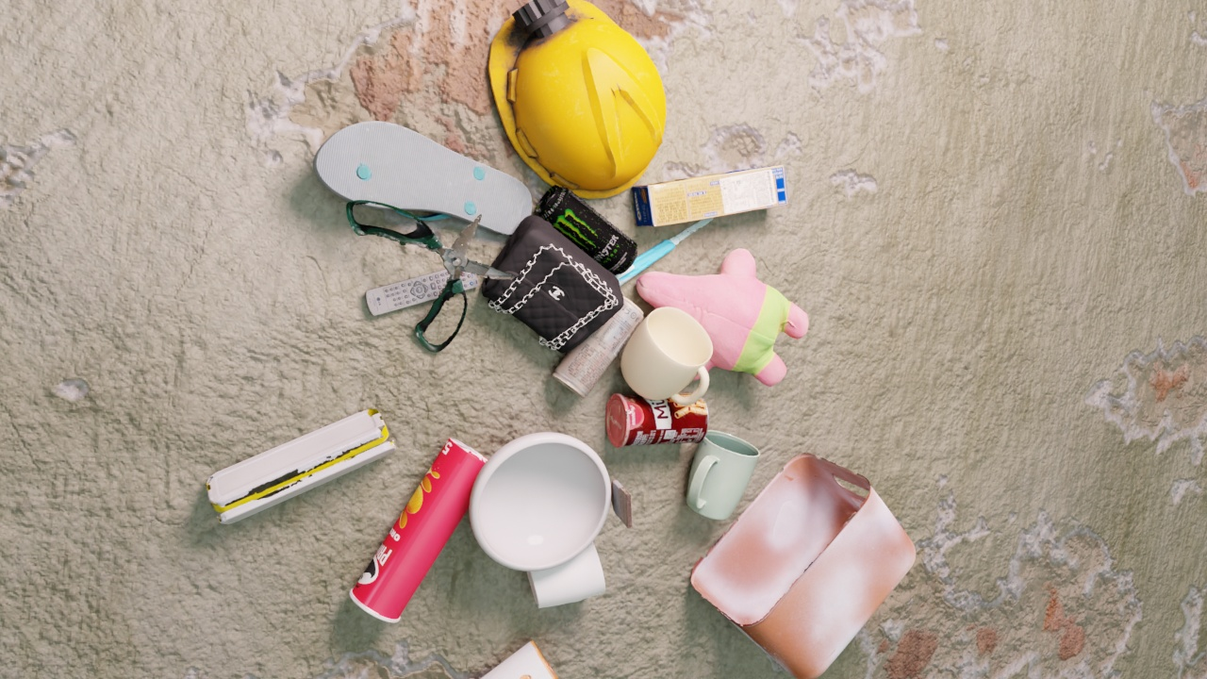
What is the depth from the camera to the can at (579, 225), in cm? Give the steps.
Opposite edges: (543, 195), (632, 263)
Real size across the view ≈ 14.2 cm
Size in the image = √((632 − 543)² + (263 − 195)²) = 112 px
Focal length ≈ 870 px
Depth = focal length × real size ÷ size in the image = 870 × 14.2 ÷ 112 = 110.3 cm
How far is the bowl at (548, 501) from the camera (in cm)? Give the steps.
Opposite edges: (469, 501), (610, 501)
Real size across the view ≈ 17.4 cm
Size in the image = 610 − 469 = 141 px
Depth = focal length × real size ÷ size in the image = 870 × 17.4 ÷ 141 = 107.4 cm
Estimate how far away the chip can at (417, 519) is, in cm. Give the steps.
Opposite edges: (474, 448), (369, 615)
Real size across the view ≈ 24.0 cm
Size in the image = √((474 − 369)² + (615 − 448)²) = 197 px
Depth = focal length × real size ÷ size in the image = 870 × 24.0 ÷ 197 = 106.0 cm
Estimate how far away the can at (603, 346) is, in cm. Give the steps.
Opposite edges: (632, 301), (566, 386)
Real size across the view ≈ 13.9 cm
Size in the image = √((632 − 566)² + (386 − 301)²) = 108 px
Depth = focal length × real size ÷ size in the image = 870 × 13.9 ÷ 108 = 112.0 cm
